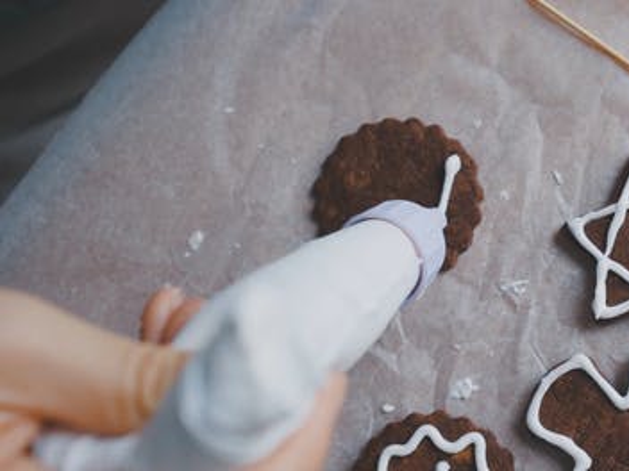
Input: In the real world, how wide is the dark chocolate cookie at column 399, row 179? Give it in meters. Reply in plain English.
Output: The span of the dark chocolate cookie at column 399, row 179 from edge to edge is 0.058 metres.
